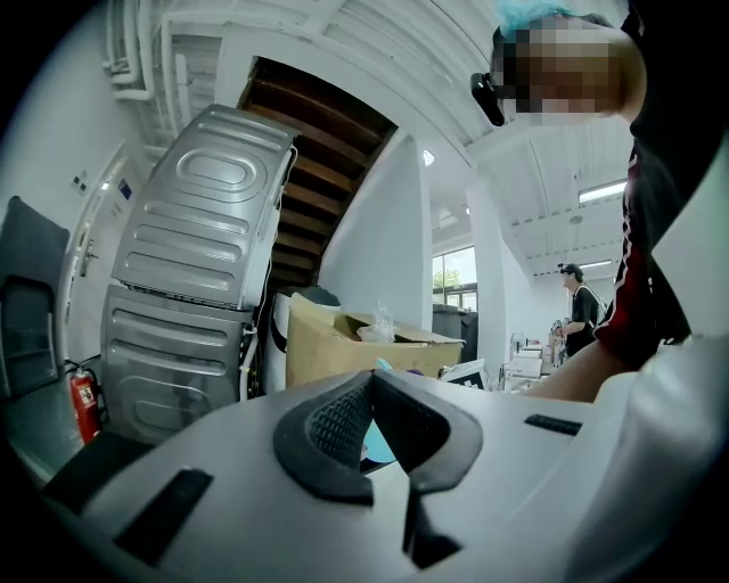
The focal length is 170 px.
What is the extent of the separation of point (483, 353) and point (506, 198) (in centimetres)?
209.5

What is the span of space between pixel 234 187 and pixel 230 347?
0.548m

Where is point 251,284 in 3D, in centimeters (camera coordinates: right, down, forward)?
(-40.9, -1.7, 54.4)

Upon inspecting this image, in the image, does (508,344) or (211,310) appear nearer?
(211,310)

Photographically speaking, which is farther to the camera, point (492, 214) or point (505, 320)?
point (492, 214)

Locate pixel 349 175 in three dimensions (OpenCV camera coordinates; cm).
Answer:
(-17.0, -110.8, 150.3)

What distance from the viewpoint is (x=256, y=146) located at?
50.4cm

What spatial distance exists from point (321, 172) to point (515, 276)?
15.303 feet

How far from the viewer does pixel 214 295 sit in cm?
42.9

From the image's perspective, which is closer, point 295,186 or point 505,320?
point 505,320

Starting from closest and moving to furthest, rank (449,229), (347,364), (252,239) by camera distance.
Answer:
(347,364), (252,239), (449,229)

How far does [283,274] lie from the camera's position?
6.802ft

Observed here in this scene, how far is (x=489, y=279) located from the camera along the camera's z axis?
4.377 feet

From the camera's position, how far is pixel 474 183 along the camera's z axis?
1.497 metres

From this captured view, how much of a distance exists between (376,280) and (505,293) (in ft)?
3.560

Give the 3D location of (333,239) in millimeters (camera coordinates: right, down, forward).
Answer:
(-446, -660, 2230)

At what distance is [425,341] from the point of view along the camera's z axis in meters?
0.548

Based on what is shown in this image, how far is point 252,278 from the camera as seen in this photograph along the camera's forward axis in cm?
54.4

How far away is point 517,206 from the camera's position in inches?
74.66

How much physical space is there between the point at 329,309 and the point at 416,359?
93.6 centimetres

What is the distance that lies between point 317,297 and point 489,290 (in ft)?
4.754

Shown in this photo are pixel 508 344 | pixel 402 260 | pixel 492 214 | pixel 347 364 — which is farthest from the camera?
pixel 492 214

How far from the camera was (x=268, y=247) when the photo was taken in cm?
65.3
